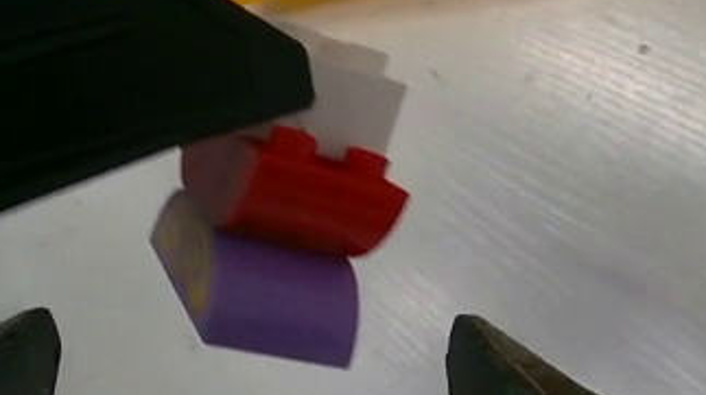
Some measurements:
To reach the red lego at (x=269, y=188) in this image, which way should the purple lego at (x=265, y=297) go vertically? -> up
Is the red lego at (x=269, y=188) too wide for gripper fingers that max out at 0.04 m? -> no
